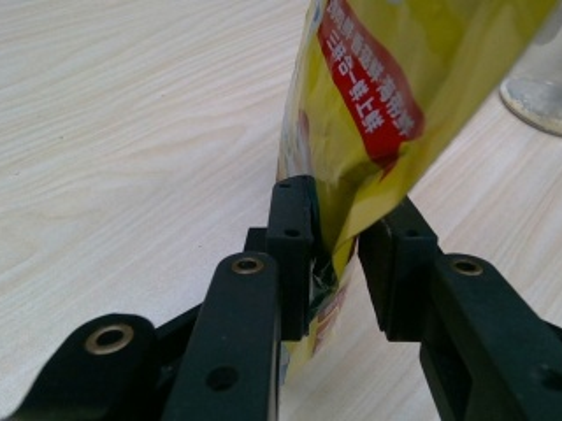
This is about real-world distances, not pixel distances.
measured distance the spot at x=86, y=164 to the spot at x=383, y=127:
18.4 cm.
distance from camera to the spot at x=86, y=164:
20.8 cm.
lens-to-spot at x=241, y=248 distance:
18.2 cm.
estimated depth of the spot at x=343, y=318:
16.3 cm.
the spot at x=57, y=104 z distance from camera:
23.6 cm.
nearest pick (the spot at x=4, y=381, the spot at x=383, y=127):
The spot at x=383, y=127.
